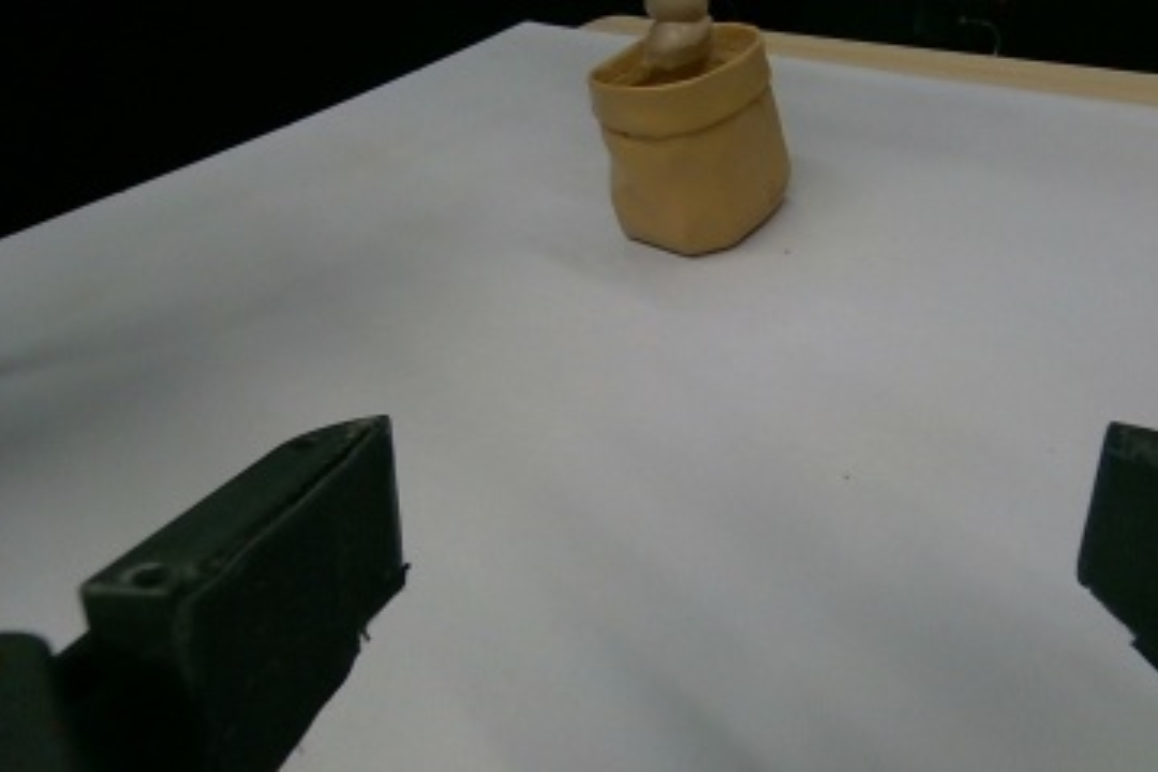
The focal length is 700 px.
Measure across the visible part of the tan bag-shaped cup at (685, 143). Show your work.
Physical span ≈ 7.4 cm
Edge pixels: (613, 160), (780, 123)
Apparent span = √((780 - 613)² + (160 - 123)²) = 171 px
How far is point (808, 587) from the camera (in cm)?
18.7
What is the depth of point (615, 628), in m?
0.19
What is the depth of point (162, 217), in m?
0.45
